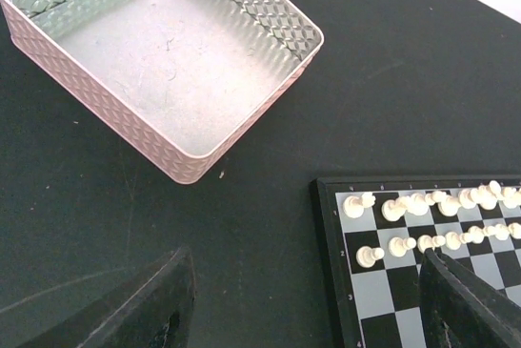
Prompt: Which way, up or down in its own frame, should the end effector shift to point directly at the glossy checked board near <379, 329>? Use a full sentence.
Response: For pointing at the glossy checked board near <379, 329>, the required vertical shift in the gripper frame is down.

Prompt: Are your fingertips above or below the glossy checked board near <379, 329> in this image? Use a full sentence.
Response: In the image, the fingertips are above the glossy checked board near <379, 329>.

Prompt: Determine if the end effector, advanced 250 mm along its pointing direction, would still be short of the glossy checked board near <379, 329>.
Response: No

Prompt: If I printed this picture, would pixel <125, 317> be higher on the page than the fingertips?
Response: No.

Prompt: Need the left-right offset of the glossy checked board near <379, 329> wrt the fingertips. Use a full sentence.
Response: In the left-right direction, the glossy checked board near <379, 329> is displaced from the claw by 0.051 m right.

